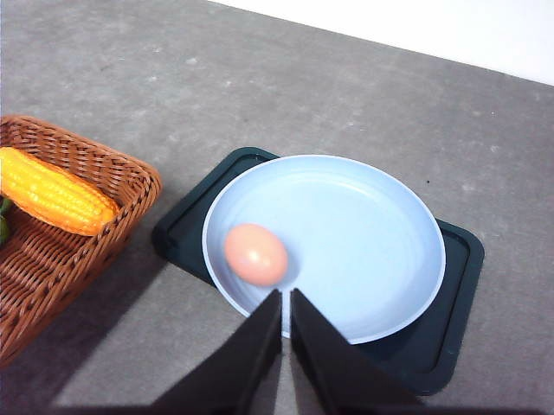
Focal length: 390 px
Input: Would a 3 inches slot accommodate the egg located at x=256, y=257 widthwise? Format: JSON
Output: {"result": true}
